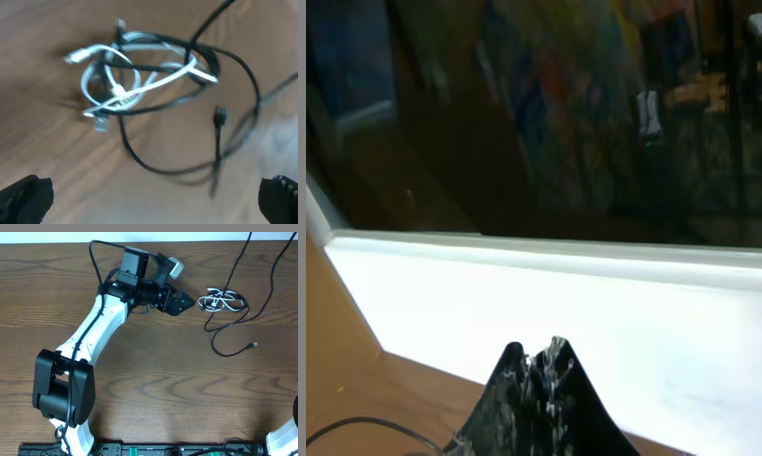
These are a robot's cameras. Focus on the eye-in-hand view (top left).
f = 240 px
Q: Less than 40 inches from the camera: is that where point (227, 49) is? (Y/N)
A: Y
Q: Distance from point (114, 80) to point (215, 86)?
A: I get 7.1 inches.
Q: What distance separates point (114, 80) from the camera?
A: It's roughly 12.6 inches from the lens.
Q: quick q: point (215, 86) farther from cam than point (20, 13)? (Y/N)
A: Y
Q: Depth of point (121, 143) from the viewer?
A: Depth: 11.6 inches.
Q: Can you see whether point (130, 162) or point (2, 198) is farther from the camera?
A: The more distant is point (130, 162).
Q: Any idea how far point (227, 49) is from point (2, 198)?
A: ~18.1 inches
